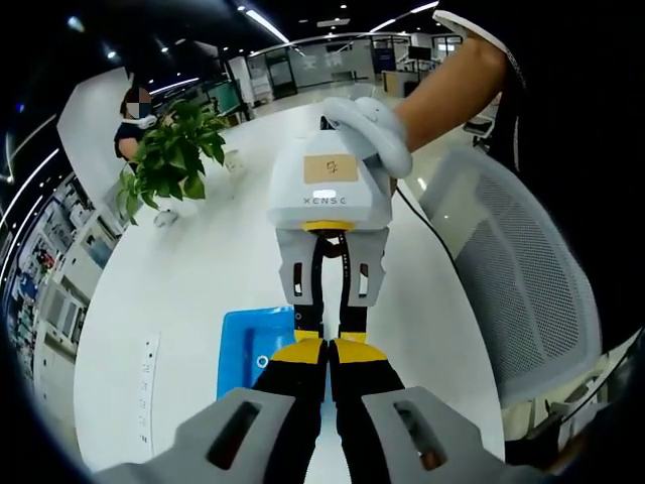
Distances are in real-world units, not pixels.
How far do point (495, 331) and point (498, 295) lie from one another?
2.25 inches

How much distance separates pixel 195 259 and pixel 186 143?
290mm

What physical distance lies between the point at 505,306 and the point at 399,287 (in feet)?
0.601

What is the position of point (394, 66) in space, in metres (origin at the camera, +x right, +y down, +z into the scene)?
(1.768, -4.657, 3.949)

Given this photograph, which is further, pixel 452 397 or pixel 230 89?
pixel 230 89

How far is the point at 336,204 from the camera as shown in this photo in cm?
9.4

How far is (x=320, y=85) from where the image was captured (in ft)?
15.989

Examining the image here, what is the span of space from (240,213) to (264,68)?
6270mm

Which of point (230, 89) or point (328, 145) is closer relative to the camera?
point (328, 145)

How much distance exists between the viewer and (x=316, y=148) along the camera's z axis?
10.0cm

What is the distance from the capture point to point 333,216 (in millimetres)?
98

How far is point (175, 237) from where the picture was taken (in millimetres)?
519

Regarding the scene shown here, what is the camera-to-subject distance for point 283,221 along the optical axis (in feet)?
0.343

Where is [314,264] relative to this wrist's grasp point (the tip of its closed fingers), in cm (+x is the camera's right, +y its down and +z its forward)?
(-1.3, -4.1, 5.3)

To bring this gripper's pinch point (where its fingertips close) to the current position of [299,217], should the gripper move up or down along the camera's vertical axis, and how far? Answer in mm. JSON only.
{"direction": "up", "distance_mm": 71}

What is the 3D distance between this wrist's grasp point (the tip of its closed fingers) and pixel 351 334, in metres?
0.050

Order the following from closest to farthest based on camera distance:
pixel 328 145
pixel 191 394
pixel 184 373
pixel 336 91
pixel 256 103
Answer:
pixel 328 145, pixel 191 394, pixel 184 373, pixel 336 91, pixel 256 103

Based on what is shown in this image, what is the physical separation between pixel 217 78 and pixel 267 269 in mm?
5863

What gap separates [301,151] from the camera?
10.1cm

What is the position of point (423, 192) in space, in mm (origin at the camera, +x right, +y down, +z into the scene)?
(207, -110, 417)

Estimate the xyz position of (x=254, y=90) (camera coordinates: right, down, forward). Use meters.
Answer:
(-2.097, -4.400, 4.715)

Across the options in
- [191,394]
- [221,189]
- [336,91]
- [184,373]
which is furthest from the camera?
[336,91]

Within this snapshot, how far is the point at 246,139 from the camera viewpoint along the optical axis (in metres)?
1.009

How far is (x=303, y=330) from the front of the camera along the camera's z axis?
16.4 centimetres

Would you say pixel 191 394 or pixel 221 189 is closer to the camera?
pixel 191 394

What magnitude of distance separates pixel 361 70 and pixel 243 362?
265.11 inches

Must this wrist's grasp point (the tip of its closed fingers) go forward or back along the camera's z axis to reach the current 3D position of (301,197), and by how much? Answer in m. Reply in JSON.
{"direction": "back", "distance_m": 0.020}
